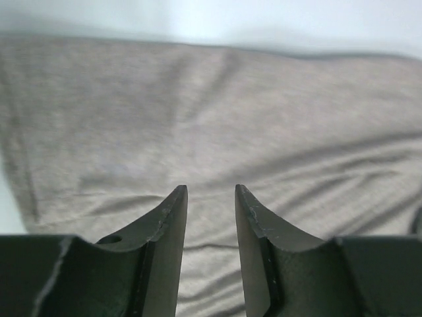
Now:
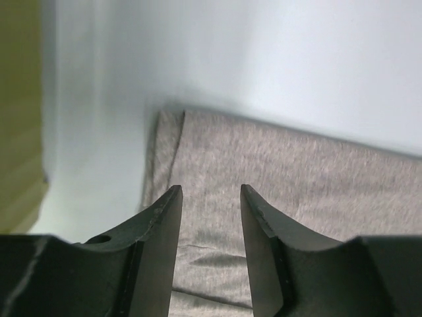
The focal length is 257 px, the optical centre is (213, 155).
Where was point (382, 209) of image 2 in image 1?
[273, 113]
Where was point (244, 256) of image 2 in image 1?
[143, 195]
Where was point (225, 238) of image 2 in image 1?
[111, 179]
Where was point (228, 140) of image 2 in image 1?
[70, 65]
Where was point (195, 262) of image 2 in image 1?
[92, 213]
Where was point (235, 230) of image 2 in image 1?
[121, 168]
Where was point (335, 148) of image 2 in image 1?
[195, 53]
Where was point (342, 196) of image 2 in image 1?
[224, 106]
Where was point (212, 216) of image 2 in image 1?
[89, 158]
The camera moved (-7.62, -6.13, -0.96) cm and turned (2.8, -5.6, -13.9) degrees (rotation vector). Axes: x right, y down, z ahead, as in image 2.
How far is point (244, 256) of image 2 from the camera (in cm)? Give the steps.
Same point in image 1: (143, 195)
Lens distortion: small
Without the rotation = (143, 195) rotated by (-2.8, 5.6, 13.9) degrees = (160, 192)
Disparity in x = 160 - 244 = -84 px
Pixels from centre = 160 - 213 = -53 px
Depth = (focal length · move right - pixels from centre · move ahead) / disparity = (257 · (-7.62) - (-53) · (-0.96)) / (-84) = (-1958.34 - 50.88) / (-84) = -2009.22 / (-84) = 23.9 cm
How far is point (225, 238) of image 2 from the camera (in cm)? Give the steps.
Same point in image 1: (111, 179)
Lens distortion: small
Without the rotation = (111, 179) rotated by (-2.8, 5.6, 13.9) degrees = (134, 169)
Disparity in x = 134 - 225 = -91 px
Pixels from centre = 134 - 213 = -79 px
Depth = (focal length · move right - pixels from centre · move ahead) / disparity = (257 · (-7.62) - (-79) · (-0.96)) / (-91) = (-1958.34 - 75.84) / (-91) = -2034.18 / (-91) = 22.4 cm
